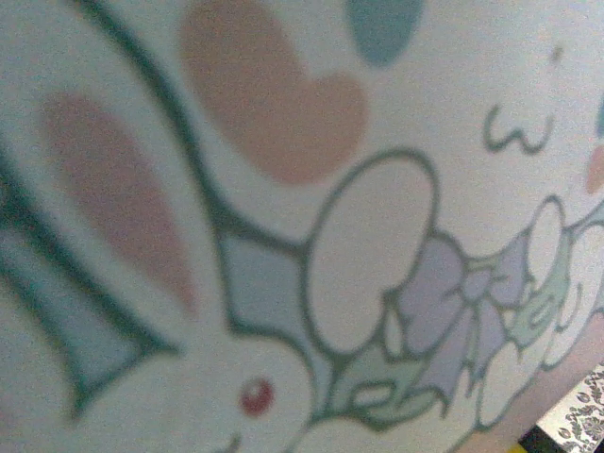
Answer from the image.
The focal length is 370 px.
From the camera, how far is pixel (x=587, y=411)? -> 52.4 centimeters.
